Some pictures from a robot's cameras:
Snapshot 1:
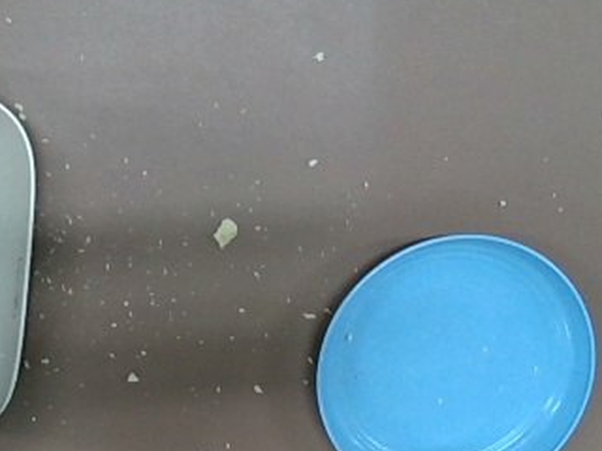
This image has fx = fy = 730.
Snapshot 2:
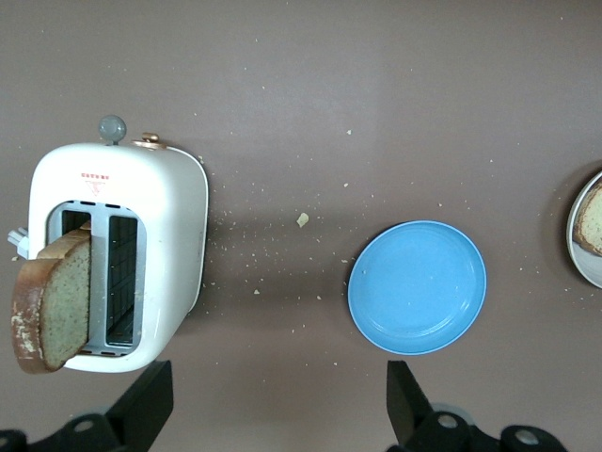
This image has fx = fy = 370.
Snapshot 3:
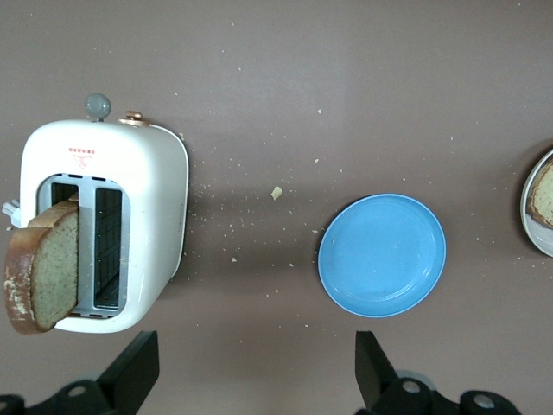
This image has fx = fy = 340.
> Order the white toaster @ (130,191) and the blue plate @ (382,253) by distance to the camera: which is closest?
the white toaster
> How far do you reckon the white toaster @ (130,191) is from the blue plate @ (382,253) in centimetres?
approx. 38.0 cm
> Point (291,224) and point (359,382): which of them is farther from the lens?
point (291,224)
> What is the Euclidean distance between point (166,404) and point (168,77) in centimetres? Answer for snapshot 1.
approx. 22.9 cm
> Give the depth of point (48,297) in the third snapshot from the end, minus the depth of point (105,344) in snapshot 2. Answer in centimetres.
13.1 cm
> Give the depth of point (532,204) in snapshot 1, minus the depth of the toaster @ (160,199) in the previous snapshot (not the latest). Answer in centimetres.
20.4 cm
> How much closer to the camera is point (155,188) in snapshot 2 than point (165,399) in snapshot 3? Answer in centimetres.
23.9 cm
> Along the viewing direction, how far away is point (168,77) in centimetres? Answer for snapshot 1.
approx. 47.7 cm
